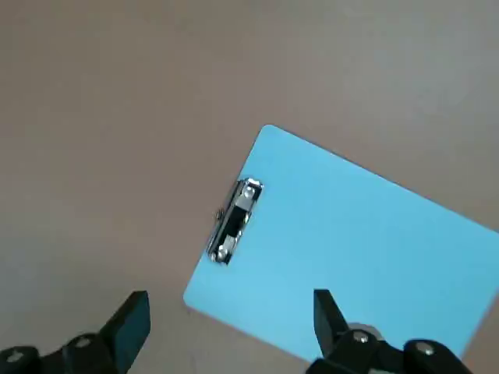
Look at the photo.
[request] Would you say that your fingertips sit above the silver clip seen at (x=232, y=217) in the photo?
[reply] No.
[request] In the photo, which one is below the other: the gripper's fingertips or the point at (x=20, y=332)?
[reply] The point at (x=20, y=332).
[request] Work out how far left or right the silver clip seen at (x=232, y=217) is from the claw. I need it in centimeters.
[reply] Left: 1.1 cm.
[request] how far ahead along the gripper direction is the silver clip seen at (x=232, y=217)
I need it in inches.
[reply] 6.9 in.
